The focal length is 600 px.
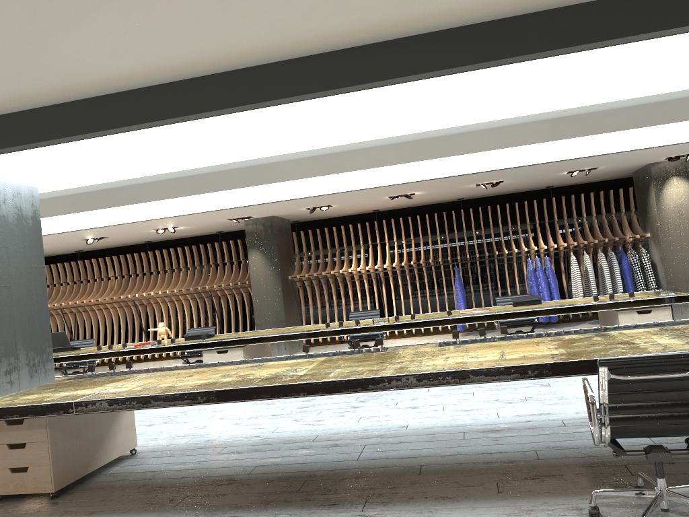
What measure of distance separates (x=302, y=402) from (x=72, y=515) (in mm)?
3189

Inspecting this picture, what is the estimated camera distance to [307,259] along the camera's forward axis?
43.2 ft

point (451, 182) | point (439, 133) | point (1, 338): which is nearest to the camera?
point (1, 338)

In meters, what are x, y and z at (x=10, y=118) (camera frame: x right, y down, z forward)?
(-2.32, -0.90, 4.13)

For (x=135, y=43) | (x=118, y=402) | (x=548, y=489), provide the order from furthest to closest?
(x=118, y=402) → (x=548, y=489) → (x=135, y=43)

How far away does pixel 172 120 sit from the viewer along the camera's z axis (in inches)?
155

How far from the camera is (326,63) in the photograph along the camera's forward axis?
3695mm

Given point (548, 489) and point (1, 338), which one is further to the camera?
point (1, 338)

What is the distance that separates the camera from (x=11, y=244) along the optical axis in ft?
16.8

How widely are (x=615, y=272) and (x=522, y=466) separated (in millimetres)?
7924

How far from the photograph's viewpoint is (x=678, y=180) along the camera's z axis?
1043 cm

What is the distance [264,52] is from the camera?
359 cm

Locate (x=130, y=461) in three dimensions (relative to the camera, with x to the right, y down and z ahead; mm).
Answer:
(-1874, 1864, 5217)

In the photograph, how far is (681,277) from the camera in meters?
10.4

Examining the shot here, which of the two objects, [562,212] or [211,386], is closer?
[211,386]

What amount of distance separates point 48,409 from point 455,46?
3594mm

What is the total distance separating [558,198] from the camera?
16719 mm

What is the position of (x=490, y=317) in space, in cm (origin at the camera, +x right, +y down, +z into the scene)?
(186, 88, 763)

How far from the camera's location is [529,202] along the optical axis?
1697 cm

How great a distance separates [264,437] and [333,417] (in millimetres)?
815

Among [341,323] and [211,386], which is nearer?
[211,386]

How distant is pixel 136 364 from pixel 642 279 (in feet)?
34.5

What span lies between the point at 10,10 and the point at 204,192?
4189mm
